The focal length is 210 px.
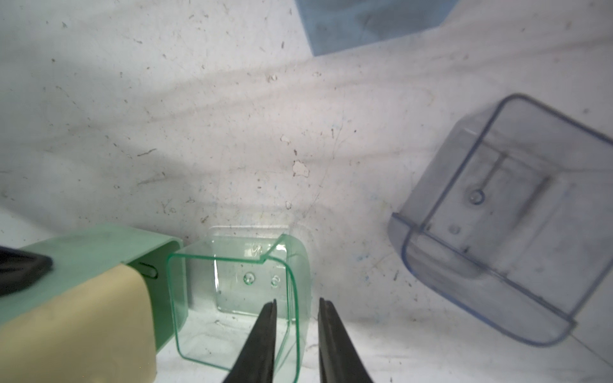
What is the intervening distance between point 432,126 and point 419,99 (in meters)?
0.012

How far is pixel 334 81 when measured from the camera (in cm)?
9.9

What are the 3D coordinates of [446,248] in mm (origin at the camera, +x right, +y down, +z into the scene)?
(69, 24, 99)

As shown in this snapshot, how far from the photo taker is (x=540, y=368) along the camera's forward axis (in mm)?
99

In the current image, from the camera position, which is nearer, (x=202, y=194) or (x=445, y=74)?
(x=445, y=74)

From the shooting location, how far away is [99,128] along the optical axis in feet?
0.414

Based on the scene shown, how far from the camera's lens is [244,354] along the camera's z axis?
0.066 metres

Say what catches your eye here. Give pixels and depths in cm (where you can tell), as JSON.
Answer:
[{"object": "white tabletop", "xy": [232, 132], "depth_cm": 11.1}, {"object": "clear green plastic tray", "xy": [232, 281]}]

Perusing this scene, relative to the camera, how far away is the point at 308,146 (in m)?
0.105

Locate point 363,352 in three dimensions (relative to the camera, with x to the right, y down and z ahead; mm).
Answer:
(36, 80, 115)

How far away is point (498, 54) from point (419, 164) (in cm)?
4.8

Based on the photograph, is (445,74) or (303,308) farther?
(303,308)

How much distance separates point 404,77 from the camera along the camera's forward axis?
9.3cm

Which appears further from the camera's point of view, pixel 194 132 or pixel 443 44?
pixel 194 132

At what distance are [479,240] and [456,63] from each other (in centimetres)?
7.2

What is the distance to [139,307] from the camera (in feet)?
0.264

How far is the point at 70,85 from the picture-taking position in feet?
0.413
